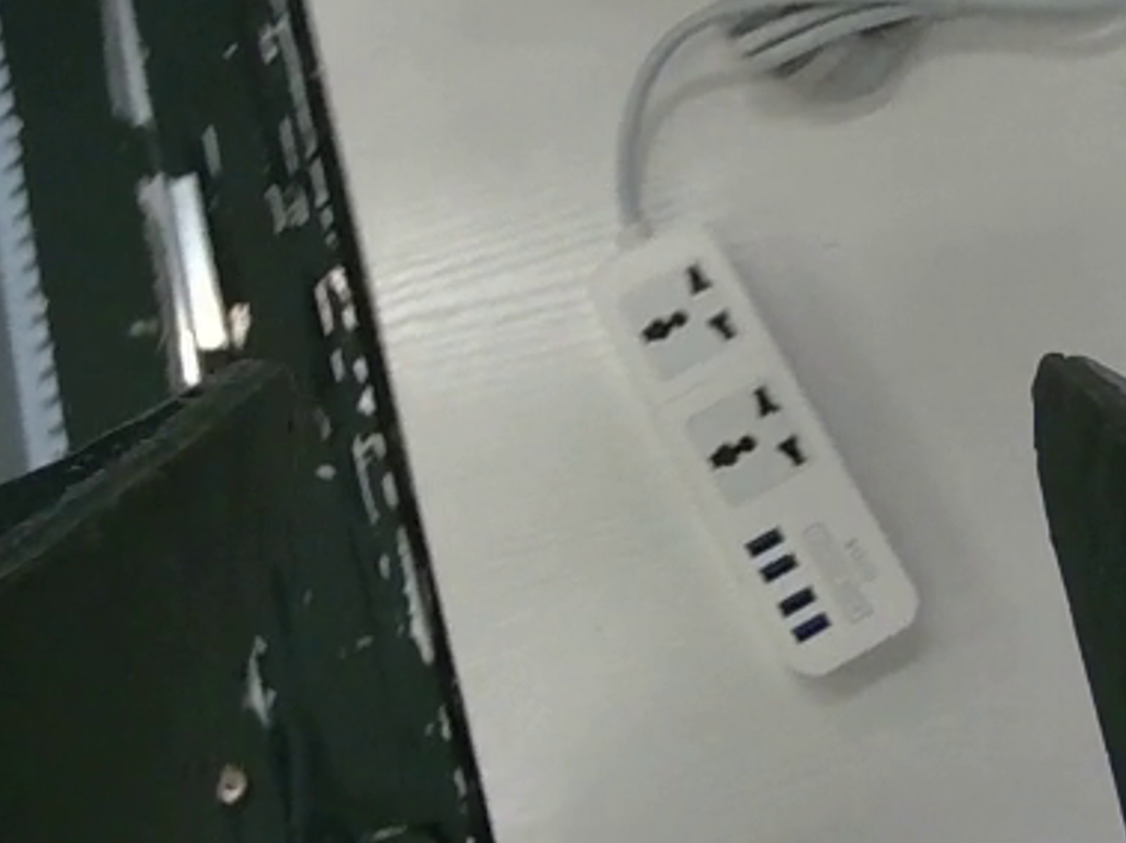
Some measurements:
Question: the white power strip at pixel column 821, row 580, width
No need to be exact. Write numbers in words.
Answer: forty-eight millimetres

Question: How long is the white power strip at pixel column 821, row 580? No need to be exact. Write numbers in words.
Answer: one hundred fifty-seven millimetres

